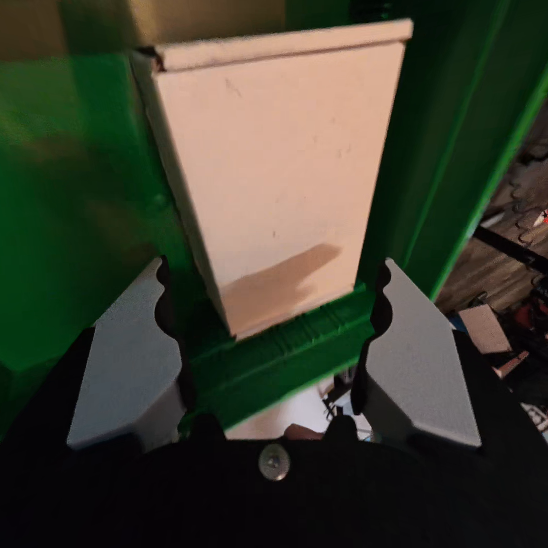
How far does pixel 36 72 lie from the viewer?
4.30 inches

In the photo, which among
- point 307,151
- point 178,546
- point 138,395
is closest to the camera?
point 178,546

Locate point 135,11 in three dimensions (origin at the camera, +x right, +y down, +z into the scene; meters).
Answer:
(-0.057, -0.108, 0.111)

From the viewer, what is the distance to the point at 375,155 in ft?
0.465

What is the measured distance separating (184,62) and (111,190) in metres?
0.090

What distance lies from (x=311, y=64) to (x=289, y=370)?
6.60 inches

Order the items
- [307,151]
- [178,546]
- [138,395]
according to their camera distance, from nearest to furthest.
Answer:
[178,546], [138,395], [307,151]

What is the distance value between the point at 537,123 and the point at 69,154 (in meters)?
2.147

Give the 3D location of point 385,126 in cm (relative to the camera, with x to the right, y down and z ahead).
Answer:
(5.5, -7.3, 13.4)

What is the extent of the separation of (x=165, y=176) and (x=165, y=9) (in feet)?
0.232

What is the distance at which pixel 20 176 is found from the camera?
126 mm

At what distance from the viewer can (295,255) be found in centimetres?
16.1

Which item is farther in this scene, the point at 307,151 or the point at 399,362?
the point at 307,151

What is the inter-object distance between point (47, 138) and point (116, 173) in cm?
2.9

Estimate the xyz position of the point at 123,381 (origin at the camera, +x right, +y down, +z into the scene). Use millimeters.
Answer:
(-38, 27, 68)

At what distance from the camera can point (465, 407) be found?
0.206 ft

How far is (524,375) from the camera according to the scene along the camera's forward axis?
8.372ft

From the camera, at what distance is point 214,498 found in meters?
0.045

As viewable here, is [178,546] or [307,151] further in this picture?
[307,151]

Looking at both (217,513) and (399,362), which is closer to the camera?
(217,513)

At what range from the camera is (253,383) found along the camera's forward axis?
178mm

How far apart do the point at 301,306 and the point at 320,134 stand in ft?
0.371

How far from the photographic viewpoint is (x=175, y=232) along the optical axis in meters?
0.177
